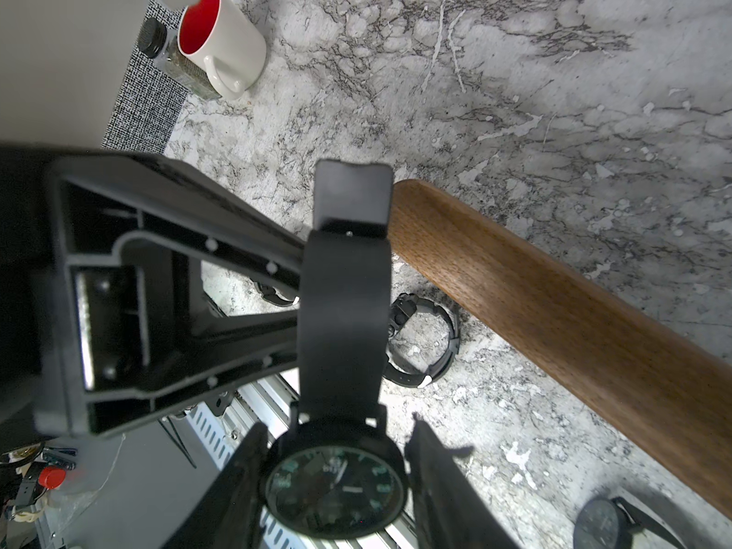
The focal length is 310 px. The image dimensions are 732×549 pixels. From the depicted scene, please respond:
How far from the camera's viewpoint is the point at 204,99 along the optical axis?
18.90 inches

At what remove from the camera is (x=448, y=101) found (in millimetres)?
299

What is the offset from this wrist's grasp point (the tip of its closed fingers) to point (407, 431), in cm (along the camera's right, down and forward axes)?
(4.4, 8.3, 18.7)

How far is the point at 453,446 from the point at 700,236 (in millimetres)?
217

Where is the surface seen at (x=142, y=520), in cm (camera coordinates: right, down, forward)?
(-32.8, 33.8, 43.3)

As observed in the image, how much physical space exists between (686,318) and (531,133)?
6.29 inches

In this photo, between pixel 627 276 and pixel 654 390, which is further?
pixel 627 276

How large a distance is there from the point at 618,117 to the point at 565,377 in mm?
193

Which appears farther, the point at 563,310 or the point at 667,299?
the point at 667,299

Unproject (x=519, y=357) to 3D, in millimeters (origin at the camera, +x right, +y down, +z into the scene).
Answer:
(118, 60, 252)

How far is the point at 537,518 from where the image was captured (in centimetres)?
23.7

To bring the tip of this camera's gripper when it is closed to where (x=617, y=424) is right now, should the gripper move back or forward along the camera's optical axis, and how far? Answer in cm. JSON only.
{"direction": "forward", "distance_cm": 6.6}

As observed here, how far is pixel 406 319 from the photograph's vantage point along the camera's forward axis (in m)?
0.25

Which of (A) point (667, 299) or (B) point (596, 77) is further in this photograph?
(B) point (596, 77)

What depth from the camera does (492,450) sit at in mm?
253

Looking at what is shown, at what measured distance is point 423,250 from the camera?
207 mm

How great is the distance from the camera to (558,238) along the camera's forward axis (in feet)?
0.82

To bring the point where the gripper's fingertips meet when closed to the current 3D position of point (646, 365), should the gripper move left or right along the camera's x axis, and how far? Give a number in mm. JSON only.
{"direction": "right", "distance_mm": 136}

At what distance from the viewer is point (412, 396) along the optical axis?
284 millimetres

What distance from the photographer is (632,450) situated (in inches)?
8.66

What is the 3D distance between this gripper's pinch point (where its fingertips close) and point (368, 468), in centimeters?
2.0

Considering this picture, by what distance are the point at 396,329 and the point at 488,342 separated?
0.08m

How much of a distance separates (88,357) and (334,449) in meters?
0.06

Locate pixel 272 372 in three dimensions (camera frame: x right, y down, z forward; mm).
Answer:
(-29, 28, 92)

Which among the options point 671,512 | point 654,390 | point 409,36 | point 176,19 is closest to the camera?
point 654,390

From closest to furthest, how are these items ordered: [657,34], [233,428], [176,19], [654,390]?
[654,390], [657,34], [233,428], [176,19]

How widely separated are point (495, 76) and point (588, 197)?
0.13 m
